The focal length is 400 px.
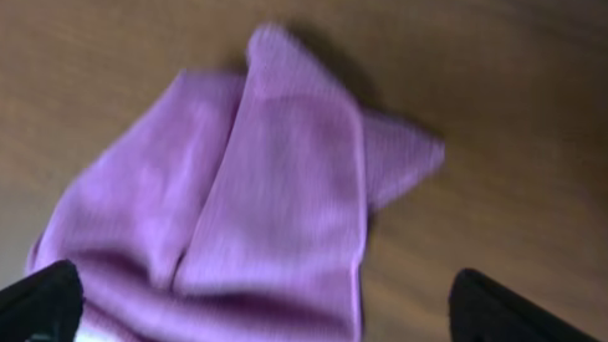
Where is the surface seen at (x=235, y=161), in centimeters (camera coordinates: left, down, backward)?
(3.8, -0.6, -22.1)

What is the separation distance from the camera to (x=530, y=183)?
239mm

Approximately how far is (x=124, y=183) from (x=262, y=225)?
83 millimetres

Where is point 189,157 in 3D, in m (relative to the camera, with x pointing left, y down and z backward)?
(0.064, -0.008, -0.220)

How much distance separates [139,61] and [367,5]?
0.146 m

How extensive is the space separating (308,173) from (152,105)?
10.6cm

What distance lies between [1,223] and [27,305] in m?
0.213

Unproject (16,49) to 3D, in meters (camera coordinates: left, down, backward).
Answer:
(0.189, -0.080, -0.242)

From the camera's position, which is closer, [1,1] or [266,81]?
[266,81]

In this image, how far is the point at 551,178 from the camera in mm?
239

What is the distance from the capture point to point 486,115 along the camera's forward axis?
242mm

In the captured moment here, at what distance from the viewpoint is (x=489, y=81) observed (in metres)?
0.243

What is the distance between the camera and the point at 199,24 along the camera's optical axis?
9.62 inches

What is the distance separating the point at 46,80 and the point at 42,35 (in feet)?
0.101

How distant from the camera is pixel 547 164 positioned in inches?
9.45

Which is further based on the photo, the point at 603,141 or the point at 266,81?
the point at 603,141

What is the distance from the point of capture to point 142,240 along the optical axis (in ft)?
0.761

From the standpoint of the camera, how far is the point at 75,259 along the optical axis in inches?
8.68

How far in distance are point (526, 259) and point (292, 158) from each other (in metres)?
0.140

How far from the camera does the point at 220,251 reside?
0.229m
